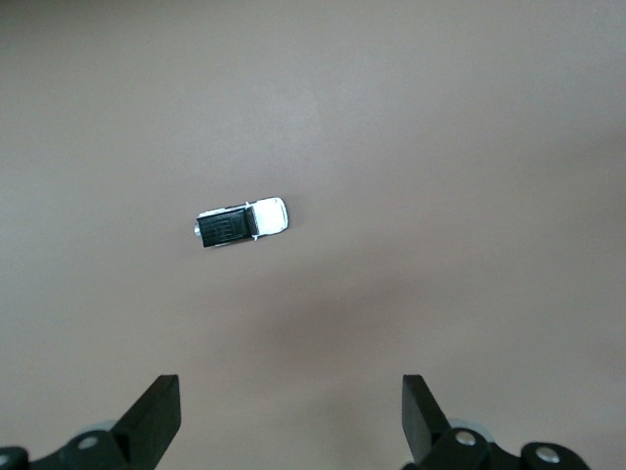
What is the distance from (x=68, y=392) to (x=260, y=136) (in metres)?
0.512

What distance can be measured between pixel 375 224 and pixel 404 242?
5.3 cm

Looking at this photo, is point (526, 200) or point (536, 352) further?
point (536, 352)

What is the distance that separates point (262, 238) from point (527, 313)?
1.421ft

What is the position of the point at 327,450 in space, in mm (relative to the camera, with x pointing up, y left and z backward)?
(-353, -19, -629)

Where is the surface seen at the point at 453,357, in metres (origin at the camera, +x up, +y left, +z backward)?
(-0.190, -0.220, -0.606)

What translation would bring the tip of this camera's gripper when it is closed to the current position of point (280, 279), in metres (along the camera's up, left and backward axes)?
(0.000, 0.045, -0.420)

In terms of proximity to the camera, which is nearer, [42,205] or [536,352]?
[42,205]

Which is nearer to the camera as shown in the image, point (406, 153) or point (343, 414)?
point (406, 153)

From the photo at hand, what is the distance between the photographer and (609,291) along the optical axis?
593mm

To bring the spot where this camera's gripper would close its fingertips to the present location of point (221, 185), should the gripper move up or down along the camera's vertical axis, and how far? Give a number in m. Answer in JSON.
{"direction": "up", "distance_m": 0.142}

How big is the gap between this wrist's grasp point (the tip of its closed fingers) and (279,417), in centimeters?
51.2

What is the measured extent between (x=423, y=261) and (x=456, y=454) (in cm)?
50.0

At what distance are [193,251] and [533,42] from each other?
0.579m

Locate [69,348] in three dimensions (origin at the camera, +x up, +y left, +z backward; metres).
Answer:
(-0.173, 0.391, -0.596)

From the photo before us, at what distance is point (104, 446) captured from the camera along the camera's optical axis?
0.103 metres

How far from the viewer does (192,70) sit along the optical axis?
533 mm

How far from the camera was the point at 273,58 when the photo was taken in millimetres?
532

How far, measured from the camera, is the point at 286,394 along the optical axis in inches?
24.13

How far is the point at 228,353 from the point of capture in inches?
23.67

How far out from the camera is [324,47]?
531 millimetres

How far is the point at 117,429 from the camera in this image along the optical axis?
114 millimetres

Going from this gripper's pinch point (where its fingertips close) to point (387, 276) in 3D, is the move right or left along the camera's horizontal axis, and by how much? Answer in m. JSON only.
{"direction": "right", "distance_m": 0.121}

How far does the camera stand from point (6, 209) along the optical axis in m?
0.560

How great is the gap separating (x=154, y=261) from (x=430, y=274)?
425 mm
